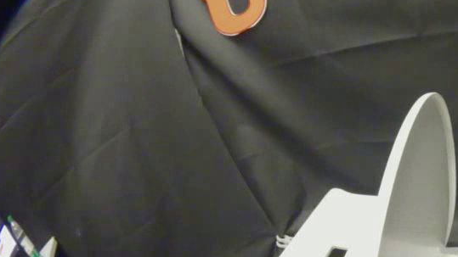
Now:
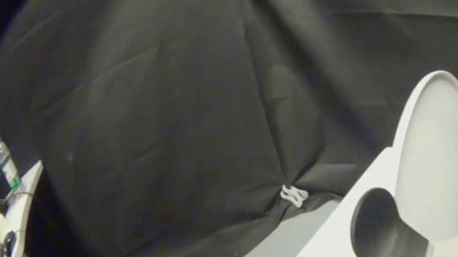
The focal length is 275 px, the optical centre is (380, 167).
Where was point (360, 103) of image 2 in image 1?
[323, 146]
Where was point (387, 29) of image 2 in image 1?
[324, 70]
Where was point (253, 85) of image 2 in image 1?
[223, 147]
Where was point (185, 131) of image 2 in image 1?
[173, 199]
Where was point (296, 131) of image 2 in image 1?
[276, 182]
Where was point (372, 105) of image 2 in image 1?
[334, 145]
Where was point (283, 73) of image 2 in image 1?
[247, 130]
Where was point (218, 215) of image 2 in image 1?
out of view
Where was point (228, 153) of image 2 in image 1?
[217, 213]
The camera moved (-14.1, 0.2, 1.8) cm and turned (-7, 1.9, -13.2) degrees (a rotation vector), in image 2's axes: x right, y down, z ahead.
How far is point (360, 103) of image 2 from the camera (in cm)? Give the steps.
Match in image 1: (323, 146)
Lens distortion: too large to triangulate
Estimated depth ≈ 104.0 cm
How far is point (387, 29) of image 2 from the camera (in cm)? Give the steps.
Match in image 1: (324, 70)
Lens distortion: too large to triangulate
Estimated depth ≈ 79.8 cm
